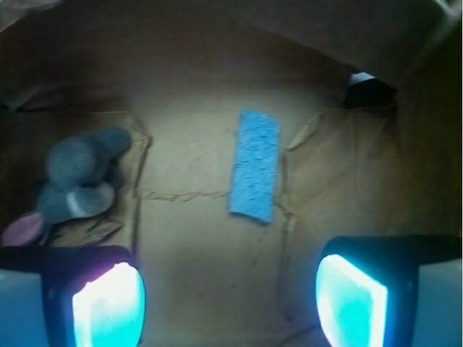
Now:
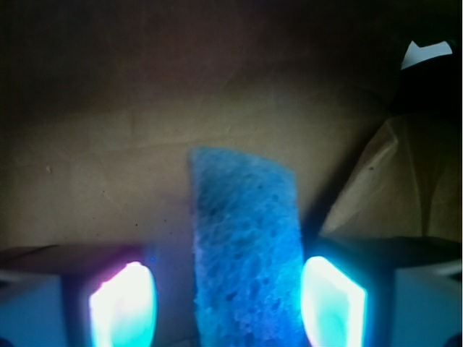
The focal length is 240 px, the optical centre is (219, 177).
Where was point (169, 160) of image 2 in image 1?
[224, 118]
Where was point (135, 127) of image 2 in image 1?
[211, 102]
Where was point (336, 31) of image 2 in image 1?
[307, 62]
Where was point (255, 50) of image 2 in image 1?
[266, 71]
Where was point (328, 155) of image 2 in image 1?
[301, 122]
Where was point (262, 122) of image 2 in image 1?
[269, 104]
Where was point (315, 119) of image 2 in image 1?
[296, 104]
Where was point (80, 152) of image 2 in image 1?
[188, 111]
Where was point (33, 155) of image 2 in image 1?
[168, 110]
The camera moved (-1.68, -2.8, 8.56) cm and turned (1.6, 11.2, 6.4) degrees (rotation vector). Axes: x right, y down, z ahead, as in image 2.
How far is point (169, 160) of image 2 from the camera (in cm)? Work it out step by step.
Match in image 1: (224, 118)
Lens distortion: small
With the camera's turn undone = (224, 118) rotated by (-1.6, -11.2, -6.4) degrees = (170, 127)
Parallax in y = 127 - 160 = -33 px
Pixels from centre = 127 - 177 = -50 px
Depth = (focal length * move down - pixels from centre * move ahead) / parallax = (240 * (-2.8) - (-50) * 8.56) / (-33) = (-672 - (-428)) / (-33) = -244 / (-33) = 7.4 cm
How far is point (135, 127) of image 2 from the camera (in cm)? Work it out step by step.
Match in image 1: (211, 102)
Lens distortion: small
With the camera's turn undone = (211, 102) rotated by (-1.6, -11.2, -6.4) degrees = (155, 111)
Parallax in x = 155 - 135 = 20 px
Pixels from centre = 155 - 219 = -64 px
Depth = (focal length * move right - pixels from centre * move ahead) / parallax = (240 * (-1.68) - (-64) * 8.56) / 20 = (-403.2 - (-547.84)) / 20 = 144.64 / 20 = 7.2 cm
